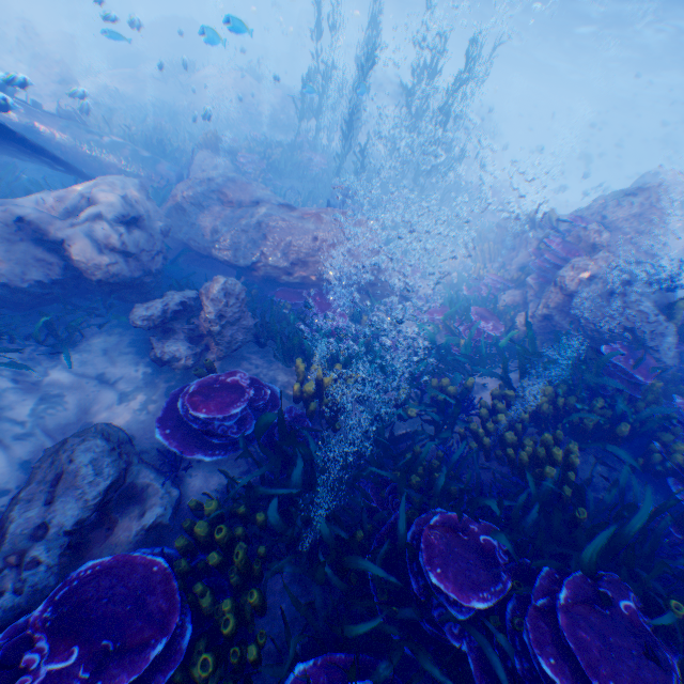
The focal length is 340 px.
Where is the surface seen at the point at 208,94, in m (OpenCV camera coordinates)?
(-8.86, -16.47, 22.77)

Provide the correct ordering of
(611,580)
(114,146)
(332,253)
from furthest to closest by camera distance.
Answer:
1. (114,146)
2. (332,253)
3. (611,580)

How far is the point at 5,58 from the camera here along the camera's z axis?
62.7 ft

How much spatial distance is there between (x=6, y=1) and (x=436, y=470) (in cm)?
4126

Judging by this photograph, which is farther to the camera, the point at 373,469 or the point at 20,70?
the point at 20,70

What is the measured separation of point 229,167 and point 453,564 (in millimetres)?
14758

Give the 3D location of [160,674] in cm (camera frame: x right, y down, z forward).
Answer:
(-159, 292, 300)

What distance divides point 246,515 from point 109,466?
5.66ft

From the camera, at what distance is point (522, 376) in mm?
6078

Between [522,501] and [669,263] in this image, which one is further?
[669,263]

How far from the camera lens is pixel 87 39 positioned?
3362cm

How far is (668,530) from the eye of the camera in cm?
400

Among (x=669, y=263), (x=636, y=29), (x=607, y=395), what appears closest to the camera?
(x=607, y=395)

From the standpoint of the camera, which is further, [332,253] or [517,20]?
[517,20]

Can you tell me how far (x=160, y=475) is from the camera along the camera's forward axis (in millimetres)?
4707

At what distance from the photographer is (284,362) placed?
6852mm

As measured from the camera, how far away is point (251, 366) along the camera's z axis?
673 centimetres

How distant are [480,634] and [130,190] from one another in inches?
348

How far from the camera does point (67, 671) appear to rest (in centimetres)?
266

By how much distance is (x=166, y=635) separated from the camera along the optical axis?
306 centimetres

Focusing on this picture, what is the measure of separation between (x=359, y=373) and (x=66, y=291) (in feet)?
19.2

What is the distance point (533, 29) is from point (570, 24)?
490cm

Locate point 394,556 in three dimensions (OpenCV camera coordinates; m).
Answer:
(0.62, 2.50, 3.98)
